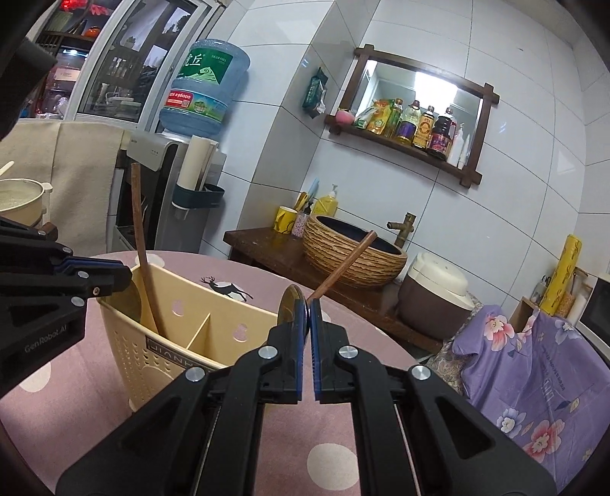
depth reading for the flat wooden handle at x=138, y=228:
15 cm
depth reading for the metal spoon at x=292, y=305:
12 cm
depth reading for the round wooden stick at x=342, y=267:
19 cm
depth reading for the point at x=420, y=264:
58 cm
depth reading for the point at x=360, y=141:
102 cm
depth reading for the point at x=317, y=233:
72 cm
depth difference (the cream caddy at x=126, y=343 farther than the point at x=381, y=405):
6 cm
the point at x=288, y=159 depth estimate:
94 cm
